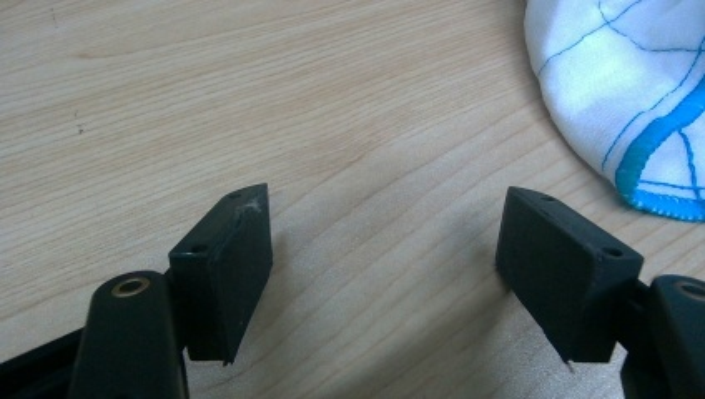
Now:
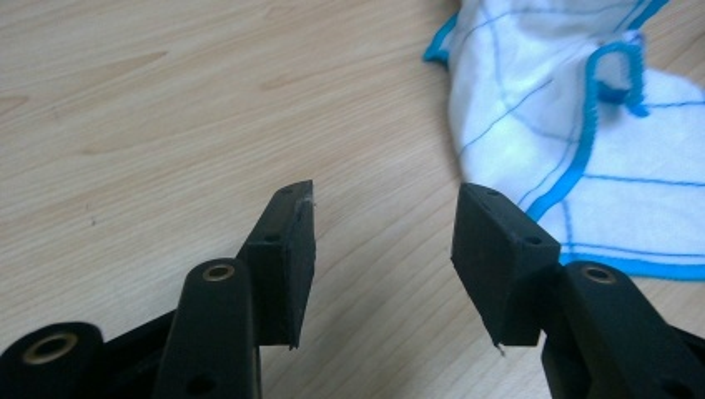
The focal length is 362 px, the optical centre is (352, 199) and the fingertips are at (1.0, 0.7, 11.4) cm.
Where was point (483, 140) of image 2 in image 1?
[572, 53]
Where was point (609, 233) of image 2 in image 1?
out of view
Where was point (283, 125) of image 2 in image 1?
[315, 36]
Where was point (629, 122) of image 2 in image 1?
out of view
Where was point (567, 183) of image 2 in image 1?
[697, 104]
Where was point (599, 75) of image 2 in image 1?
out of view
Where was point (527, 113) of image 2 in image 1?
[632, 26]
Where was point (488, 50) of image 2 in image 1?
out of view
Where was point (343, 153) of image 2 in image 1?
[387, 69]
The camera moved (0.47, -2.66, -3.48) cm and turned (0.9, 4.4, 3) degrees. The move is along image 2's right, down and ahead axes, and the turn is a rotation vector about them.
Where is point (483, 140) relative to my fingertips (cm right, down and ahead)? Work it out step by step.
Same point in image 1: (572, 53)
Lens distortion: small
With the camera's turn undone = (572, 53) rotated by (-0.9, -4.4, -3) degrees = (527, 55)
Parallax in y = 55 - 140 = -85 px
Pixels from centre = 55 - 199 = -144 px
Depth = (focal length * move down - pixels from centre * move ahead) / parallax = (362 * (-2.66) - (-144) * (-3.48)) / (-85) = (-962.92 - 501.12) / (-85) = -1464.04 / (-85) = 17.2 cm
Right of the camera = (x - centre x) * depth / focal length = (483 - 352) * 17.2 / 362 = 6.2 cm
Down from the camera = (y - centre y) * depth / focal length = (140 - 199) * 17.2 / 362 = -2.8 cm
From the fingertips = (right, down, depth) - fingertips = (6.2, -2.8, 17.2) - (1.0, 0.7, 11.4) = (5.2, -3.5, 5.8) cm
Between the fingers? no
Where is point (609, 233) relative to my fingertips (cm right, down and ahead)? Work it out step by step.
Same point in image 1: out of view, so can't triangulate
Depth by eye: about 16.2 cm
Right of the camera = (x - centre x) * depth / focal length = (609 - 352) * 16.2 / 362 = 11.5 cm
Down from the camera = (y - centre y) * depth / focal length = (233 - 199) * 16.2 / 362 = 1.5 cm
From the fingertips = (right, down, depth) - fingertips = (11.5, 1.5, 16.2) - (1.0, 0.7, 11.4) = (10.5, 0.8, 4.8) cm
Between the fingers? no
